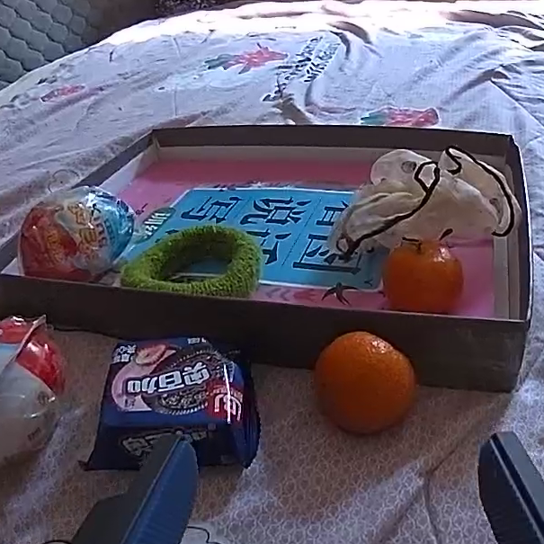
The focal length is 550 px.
Prompt: State which way the orange at x=364, y=379 must move sideways for it to be horizontally centred in the photo. Return JSON.
Response: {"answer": "left"}

Prompt: Is the orange at x=364, y=379 too wide for gripper fingers that max out at 2.9 cm? Return JSON.
Response: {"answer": true}

